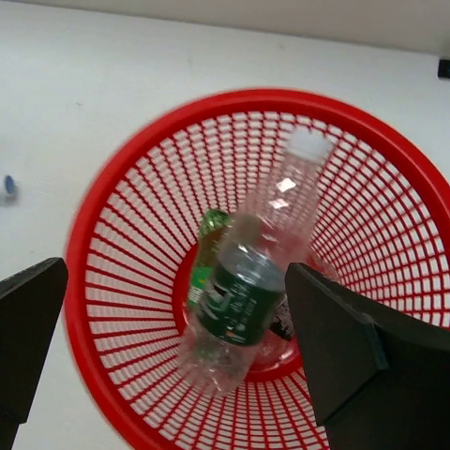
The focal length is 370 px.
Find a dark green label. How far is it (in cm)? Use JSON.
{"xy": [237, 309], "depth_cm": 28.7}
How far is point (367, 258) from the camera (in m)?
0.316
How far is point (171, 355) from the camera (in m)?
0.337
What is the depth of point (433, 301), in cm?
23.5
